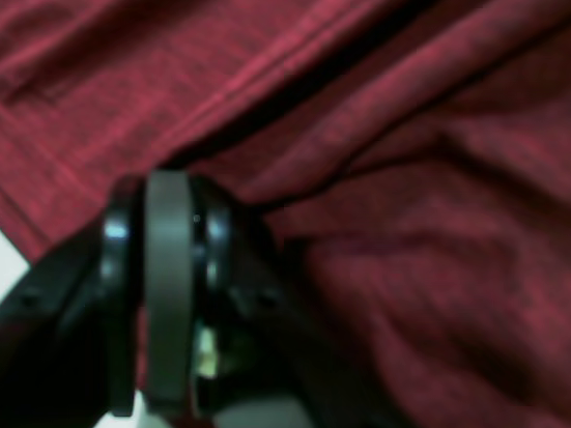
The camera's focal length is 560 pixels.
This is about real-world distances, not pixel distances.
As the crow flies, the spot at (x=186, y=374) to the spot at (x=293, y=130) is 6.3 centimeters.
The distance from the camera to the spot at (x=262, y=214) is 13.5 centimeters.
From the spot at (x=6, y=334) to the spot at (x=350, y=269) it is 7.1 centimeters.
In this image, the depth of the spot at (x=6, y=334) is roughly 7.1 centimeters.
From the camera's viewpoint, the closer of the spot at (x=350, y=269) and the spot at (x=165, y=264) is the spot at (x=165, y=264).
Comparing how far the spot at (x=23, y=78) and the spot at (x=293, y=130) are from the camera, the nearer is the spot at (x=293, y=130).
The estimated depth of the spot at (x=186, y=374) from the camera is 9.7 centimeters.
